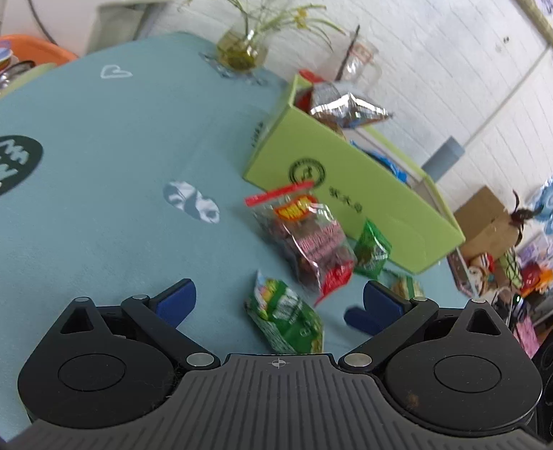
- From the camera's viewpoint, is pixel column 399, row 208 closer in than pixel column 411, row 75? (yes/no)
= Yes.
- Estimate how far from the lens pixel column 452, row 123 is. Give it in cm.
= 65.0
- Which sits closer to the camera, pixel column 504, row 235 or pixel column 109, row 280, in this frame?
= pixel column 109, row 280
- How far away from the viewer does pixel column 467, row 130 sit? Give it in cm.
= 65.5
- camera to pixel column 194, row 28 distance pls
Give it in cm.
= 52.9
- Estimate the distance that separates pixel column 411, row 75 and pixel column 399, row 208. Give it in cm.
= 54.4
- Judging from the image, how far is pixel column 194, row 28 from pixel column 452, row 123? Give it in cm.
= 78.9
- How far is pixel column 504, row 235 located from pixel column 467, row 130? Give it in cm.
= 42.3
